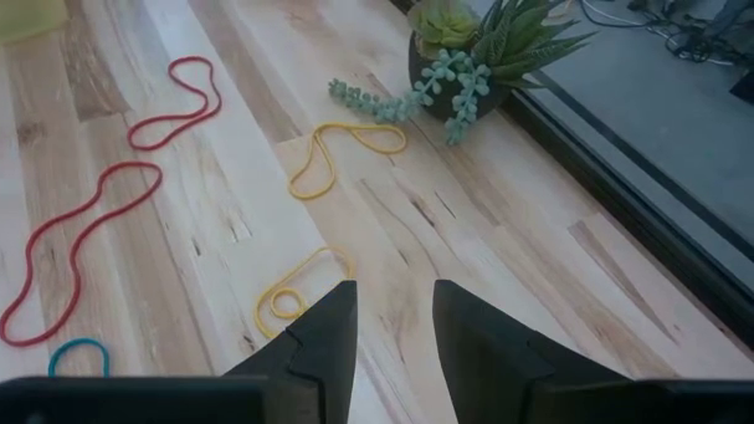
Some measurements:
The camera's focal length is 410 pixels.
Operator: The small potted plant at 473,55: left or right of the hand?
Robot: right
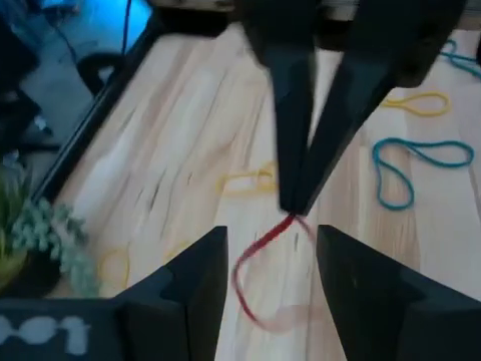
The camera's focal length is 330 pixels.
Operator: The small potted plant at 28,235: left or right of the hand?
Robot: left
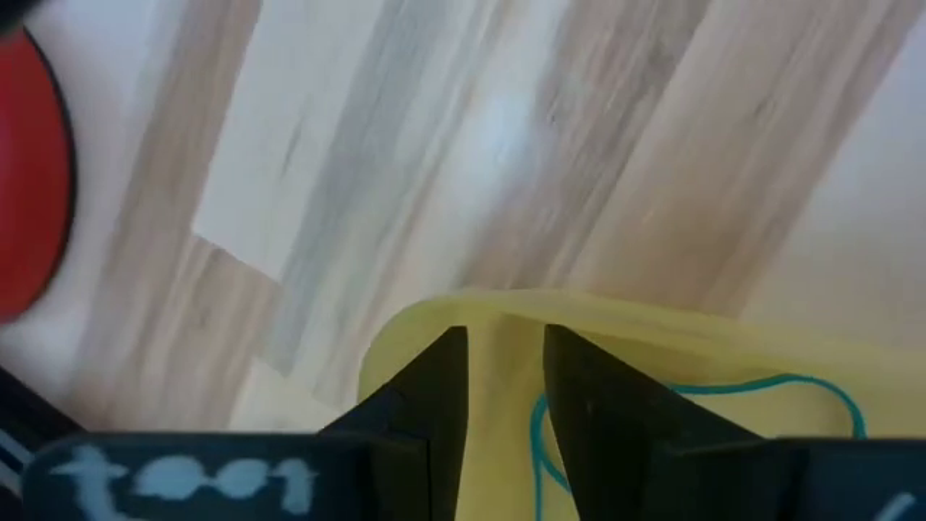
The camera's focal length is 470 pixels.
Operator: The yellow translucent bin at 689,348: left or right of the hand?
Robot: right
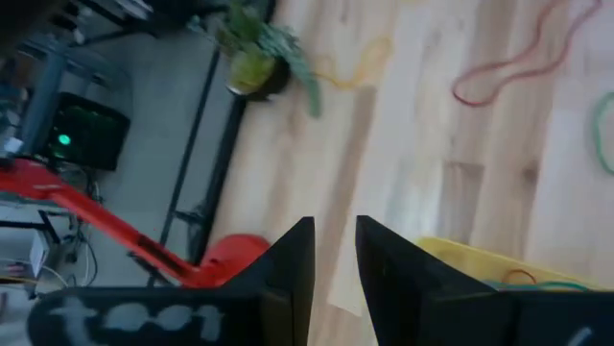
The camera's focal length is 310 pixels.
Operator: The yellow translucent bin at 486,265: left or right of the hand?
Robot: right
